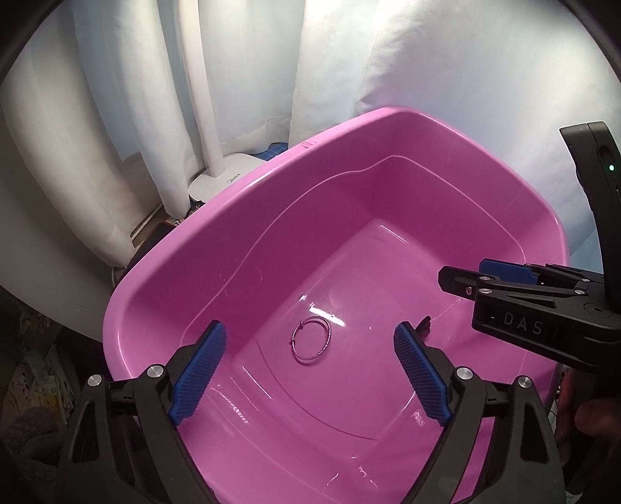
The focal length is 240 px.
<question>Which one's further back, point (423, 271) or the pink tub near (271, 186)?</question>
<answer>point (423, 271)</answer>
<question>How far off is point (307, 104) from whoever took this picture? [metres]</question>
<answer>0.309 m</answer>
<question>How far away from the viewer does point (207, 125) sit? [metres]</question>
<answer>0.290 m</answer>
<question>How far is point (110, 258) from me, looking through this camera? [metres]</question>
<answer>0.277 m</answer>
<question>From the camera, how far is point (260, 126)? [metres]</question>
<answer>0.383 m</answer>
